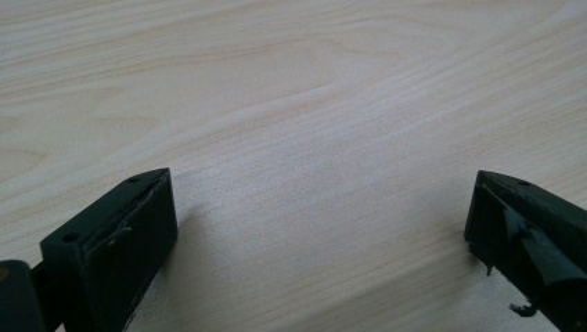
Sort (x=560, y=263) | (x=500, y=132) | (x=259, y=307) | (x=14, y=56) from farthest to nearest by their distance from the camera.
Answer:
(x=14, y=56), (x=500, y=132), (x=259, y=307), (x=560, y=263)

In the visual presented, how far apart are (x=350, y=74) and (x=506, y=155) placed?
6.8cm

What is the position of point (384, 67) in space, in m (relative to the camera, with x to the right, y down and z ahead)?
(0.040, -0.043, 0.131)

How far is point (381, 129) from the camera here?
117 mm

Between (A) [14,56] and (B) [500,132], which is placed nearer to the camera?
(B) [500,132]

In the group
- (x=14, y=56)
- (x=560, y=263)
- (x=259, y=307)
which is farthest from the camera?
(x=14, y=56)

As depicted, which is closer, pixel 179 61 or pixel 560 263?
pixel 560 263

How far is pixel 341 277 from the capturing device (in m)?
0.094

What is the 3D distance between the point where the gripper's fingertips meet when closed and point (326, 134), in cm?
2.0

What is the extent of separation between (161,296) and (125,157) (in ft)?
0.177

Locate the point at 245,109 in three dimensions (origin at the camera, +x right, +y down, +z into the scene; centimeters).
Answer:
(-1.9, -2.3, 12.2)

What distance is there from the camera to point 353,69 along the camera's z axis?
0.131 m

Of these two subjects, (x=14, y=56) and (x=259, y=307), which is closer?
(x=259, y=307)

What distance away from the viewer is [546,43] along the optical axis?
13.6 cm

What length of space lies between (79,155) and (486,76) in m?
0.169

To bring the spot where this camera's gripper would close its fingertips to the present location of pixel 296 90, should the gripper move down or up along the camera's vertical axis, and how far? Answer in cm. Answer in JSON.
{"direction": "up", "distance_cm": 3.9}

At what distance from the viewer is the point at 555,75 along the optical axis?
0.128m

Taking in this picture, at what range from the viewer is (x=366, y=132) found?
0.117 metres

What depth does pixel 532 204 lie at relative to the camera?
61 millimetres

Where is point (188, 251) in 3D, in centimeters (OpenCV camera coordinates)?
(-3.4, 2.8, 9.8)

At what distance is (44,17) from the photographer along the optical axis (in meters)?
0.147

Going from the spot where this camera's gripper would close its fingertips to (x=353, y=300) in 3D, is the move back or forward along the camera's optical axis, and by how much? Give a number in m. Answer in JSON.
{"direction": "back", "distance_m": 0.022}

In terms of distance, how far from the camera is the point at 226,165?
111mm

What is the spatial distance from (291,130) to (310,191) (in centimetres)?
2.6

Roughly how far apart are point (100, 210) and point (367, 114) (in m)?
0.096

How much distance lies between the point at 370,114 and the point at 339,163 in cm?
2.6

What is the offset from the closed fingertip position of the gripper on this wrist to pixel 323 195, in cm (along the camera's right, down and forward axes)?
(0.1, 0.3, -0.8)
